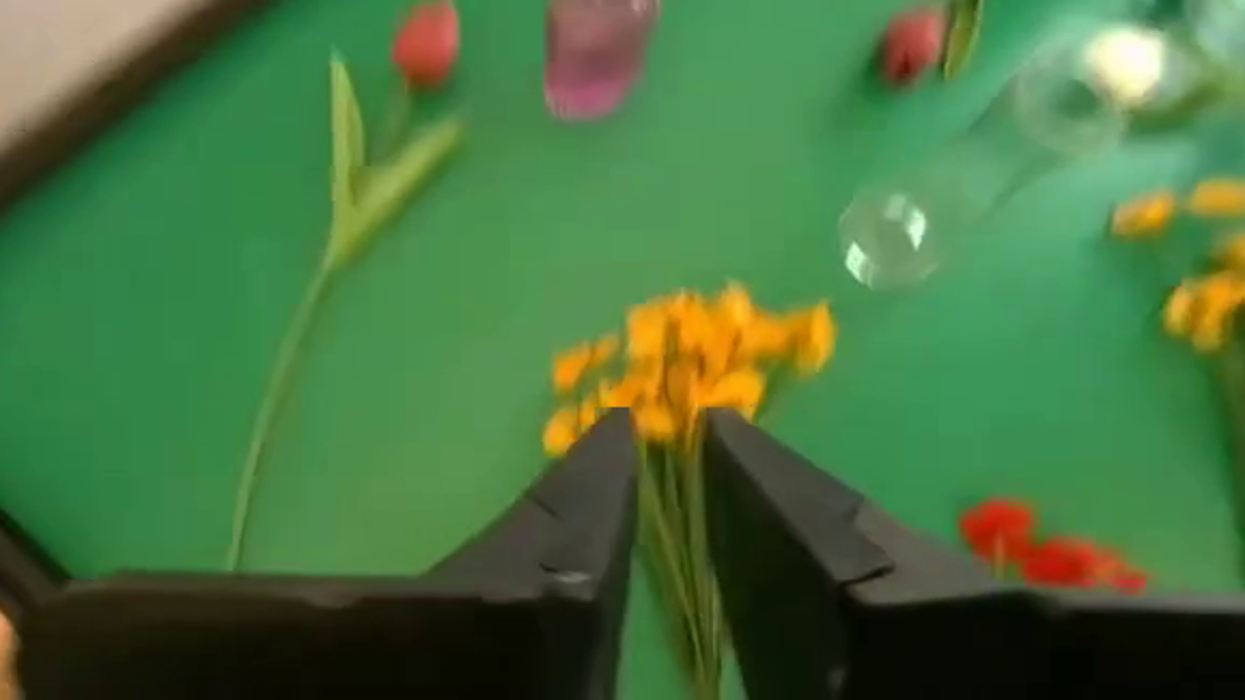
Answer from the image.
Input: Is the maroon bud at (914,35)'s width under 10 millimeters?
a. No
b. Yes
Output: a
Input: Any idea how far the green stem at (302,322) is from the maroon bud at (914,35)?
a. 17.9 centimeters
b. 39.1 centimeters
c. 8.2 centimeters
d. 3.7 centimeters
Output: b
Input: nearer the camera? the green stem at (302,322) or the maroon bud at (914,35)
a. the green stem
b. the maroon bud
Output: a
